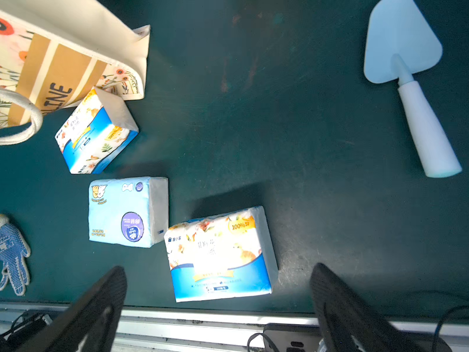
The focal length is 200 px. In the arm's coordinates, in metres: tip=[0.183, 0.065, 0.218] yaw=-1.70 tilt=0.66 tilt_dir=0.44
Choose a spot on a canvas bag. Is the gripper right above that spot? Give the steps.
Canvas bag: at (46, 49)
Where the gripper would land: (270, 214)
Offset right in the image ≈ -0.288 m
Offset up in the image ≈ 0.218 m
Image right, in the arm's axes = (cos(yaw), sin(yaw)) = (cos(-1.70), sin(-1.70)) = (-0.129, -0.992)
Image up, in the arm's axes = (-sin(yaw), cos(yaw)) = (0.992, -0.129)
Move = offset right × image right + offset up × image up = -0.288 × (-0.129, -0.992) + 0.218 × (0.992, -0.129) = (0.253, 0.258) m
Target = tip + move = (0.183, 0.065) + (0.253, 0.258) = (0.436, 0.323) m
Distance to move = √(0.253² + 0.258²) = 0.361 m
Lined up (within 0.02 m)? 0.361 ≥ 0.02, so no
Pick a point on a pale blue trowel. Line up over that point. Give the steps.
Pale blue trowel: at (404, 47)
Where the gripper would land: (270, 214)
Offset right in the image ≈ 0.159 m
Offset up in the image ≈ 0.194 m
Image right, in the arm's axes = (cos(yaw), sin(yaw)) = (cos(-1.70), sin(-1.70)) = (-0.129, -0.992)
Image up, in the arm's axes = (-sin(yaw), cos(yaw)) = (0.992, -0.129)
Move = offset right × image right + offset up × image up = 0.159 × (-0.129, -0.992) + 0.194 × (0.992, -0.129) = (0.172, -0.183) m
Target = tip + move = (0.183, 0.065) + (0.172, -0.183) = (0.355, -0.118) m
Distance to move = √(0.172² + (-0.183)²) = 0.251 m
Lined up already (within 0.02 m)? 0.251 ≥ 0.02, so no
